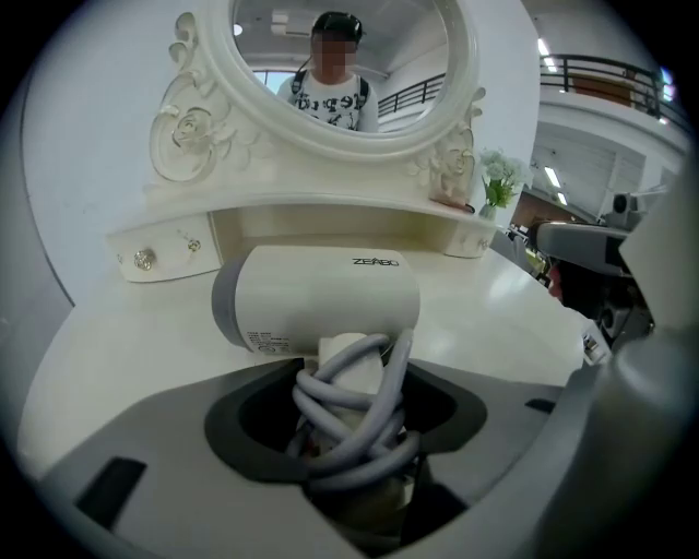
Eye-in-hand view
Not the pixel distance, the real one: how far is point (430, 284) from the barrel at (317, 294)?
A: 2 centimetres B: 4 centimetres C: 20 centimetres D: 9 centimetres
C
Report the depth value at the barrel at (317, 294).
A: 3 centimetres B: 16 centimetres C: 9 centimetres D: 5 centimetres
C
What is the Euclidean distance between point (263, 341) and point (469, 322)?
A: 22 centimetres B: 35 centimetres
A
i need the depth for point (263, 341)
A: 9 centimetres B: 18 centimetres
A
